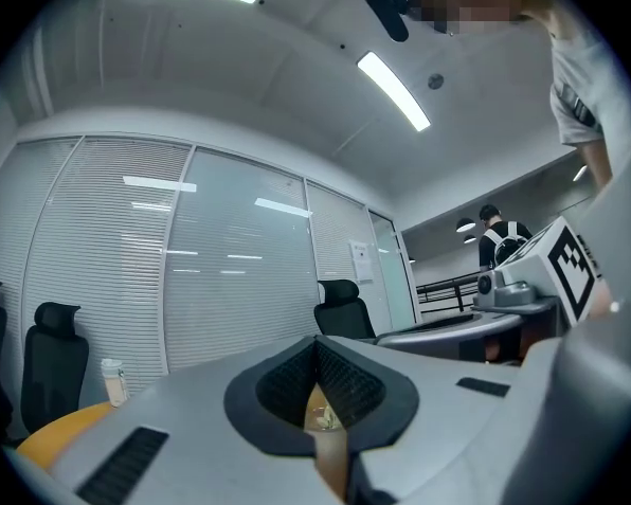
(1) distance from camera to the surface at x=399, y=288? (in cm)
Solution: 224 centimeters
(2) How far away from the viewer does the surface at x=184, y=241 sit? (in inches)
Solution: 31 inches
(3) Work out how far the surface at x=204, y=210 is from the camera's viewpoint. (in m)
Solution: 0.91 meters
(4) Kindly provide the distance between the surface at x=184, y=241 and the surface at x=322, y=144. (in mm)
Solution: 2246 millimeters
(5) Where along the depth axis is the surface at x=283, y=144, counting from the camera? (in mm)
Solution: 1610 millimeters
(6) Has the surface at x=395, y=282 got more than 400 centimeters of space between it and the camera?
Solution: no
